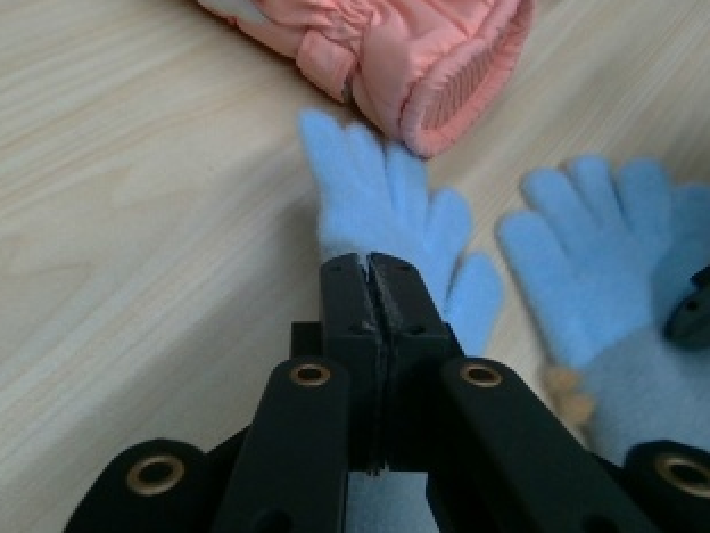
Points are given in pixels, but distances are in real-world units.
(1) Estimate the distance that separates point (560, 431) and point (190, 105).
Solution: approx. 16.9 cm
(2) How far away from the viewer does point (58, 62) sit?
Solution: approx. 17.5 cm
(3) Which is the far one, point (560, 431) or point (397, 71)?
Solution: point (397, 71)
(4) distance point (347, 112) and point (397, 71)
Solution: approx. 4.5 cm
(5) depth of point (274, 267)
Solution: approx. 16.2 cm
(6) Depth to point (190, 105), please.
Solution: approx. 18.2 cm
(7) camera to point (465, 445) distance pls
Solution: approx. 6.5 cm
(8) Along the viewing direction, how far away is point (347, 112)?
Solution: approx. 20.0 cm
